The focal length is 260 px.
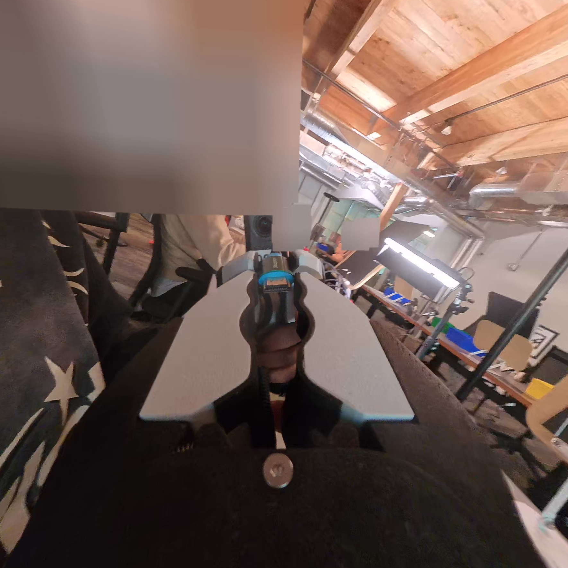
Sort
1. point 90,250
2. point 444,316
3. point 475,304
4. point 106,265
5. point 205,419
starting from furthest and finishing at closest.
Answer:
point 475,304 > point 444,316 > point 106,265 > point 90,250 > point 205,419

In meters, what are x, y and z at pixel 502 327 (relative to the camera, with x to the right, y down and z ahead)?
(1.507, 0.312, 1.825)

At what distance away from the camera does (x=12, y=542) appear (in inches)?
6.42

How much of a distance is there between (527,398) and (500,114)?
3.829m

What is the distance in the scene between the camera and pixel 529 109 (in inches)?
128.90

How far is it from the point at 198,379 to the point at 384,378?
5.2cm

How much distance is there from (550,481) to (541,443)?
154.4 cm

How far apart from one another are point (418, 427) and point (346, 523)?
2.9 centimetres

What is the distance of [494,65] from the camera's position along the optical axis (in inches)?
104.26

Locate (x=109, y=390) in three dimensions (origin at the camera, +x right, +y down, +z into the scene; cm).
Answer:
(-4.6, 2.8, 6.7)

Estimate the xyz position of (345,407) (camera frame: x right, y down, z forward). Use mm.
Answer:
(15, 31, 65)

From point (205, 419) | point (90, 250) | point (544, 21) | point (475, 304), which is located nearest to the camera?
point (205, 419)

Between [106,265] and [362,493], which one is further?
[106,265]

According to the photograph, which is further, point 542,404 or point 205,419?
point 542,404

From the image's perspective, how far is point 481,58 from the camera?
2864 mm

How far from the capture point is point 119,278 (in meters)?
2.141

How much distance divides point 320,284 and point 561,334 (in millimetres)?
5495

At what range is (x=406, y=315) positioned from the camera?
2489 millimetres

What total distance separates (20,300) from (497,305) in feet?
7.621

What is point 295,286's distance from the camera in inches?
4.89

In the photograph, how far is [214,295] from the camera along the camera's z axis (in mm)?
106

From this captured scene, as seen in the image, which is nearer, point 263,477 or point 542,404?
point 263,477

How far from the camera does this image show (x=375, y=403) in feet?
0.217
